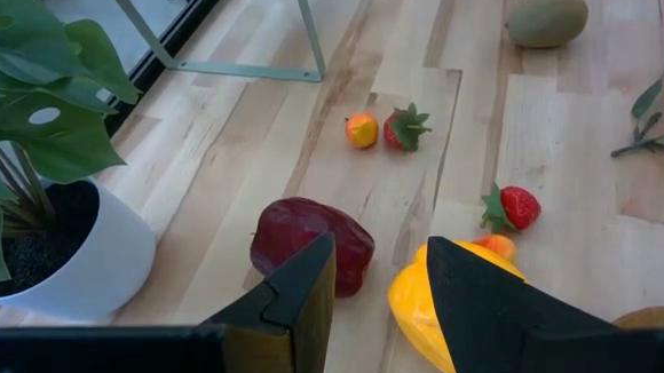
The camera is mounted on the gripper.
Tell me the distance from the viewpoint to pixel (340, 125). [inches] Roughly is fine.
14 inches

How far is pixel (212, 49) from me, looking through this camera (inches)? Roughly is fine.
19 inches

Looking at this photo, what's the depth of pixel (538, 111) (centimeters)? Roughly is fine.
32 centimeters

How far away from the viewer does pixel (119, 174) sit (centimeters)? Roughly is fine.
39 centimeters

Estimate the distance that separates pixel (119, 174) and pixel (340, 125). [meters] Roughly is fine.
0.23 meters

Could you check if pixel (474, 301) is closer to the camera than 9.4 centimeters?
yes

